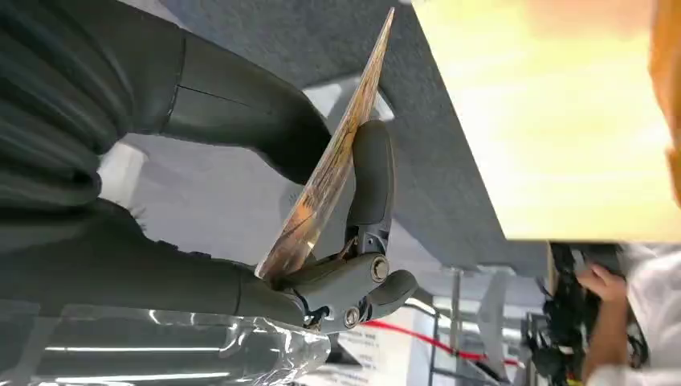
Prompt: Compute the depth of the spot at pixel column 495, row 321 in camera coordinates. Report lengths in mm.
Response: about 3120 mm

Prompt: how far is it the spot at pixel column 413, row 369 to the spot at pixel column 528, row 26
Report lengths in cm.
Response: about 519.8 cm

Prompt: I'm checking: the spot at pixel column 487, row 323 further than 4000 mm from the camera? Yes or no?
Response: no

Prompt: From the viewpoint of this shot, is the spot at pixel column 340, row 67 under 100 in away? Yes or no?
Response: yes

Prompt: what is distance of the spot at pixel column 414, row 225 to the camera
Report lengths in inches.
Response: about 109.5 in

